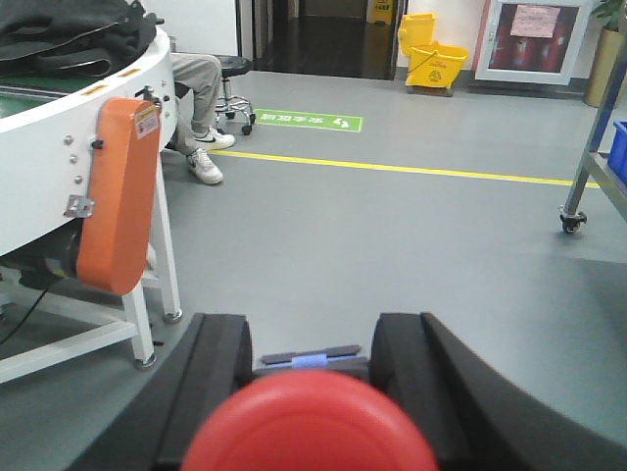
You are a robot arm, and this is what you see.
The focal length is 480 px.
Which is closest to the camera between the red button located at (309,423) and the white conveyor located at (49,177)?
the red button

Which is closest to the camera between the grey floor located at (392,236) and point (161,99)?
point (161,99)

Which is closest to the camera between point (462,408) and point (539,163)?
point (462,408)

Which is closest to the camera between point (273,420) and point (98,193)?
point (273,420)

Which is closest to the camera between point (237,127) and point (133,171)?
point (133,171)

